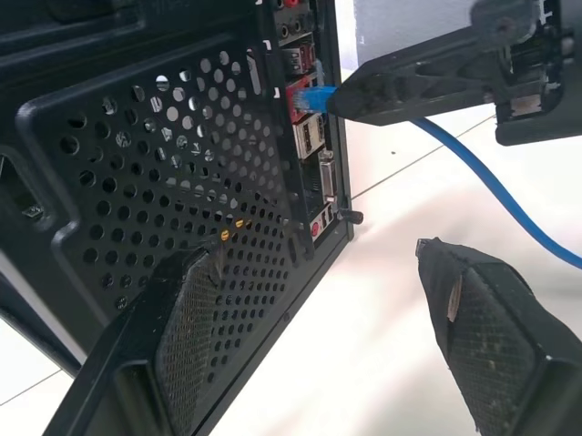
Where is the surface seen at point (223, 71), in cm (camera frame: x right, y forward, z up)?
(-2.7, 14.1, 5.8)

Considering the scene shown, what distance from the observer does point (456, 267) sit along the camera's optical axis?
7.9cm

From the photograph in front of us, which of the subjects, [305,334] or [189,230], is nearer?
[189,230]

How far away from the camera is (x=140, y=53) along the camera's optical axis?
0.112 m

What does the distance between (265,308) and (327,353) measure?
44 millimetres

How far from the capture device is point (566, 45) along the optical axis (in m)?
0.104

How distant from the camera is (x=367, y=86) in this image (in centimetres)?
14.9

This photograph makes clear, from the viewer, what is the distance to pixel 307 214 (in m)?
0.211

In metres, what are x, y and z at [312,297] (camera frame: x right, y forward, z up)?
(0.014, 0.237, -0.052)

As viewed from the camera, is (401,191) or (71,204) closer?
(71,204)

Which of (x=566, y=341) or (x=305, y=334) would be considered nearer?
(x=566, y=341)

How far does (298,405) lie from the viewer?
7.09 inches

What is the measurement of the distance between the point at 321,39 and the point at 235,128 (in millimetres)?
85

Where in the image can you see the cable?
(497,190)

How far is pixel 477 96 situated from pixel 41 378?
28.1 cm

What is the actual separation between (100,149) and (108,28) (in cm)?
3.5

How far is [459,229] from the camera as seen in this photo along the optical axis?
0.871 feet

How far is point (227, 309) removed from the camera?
0.169 m
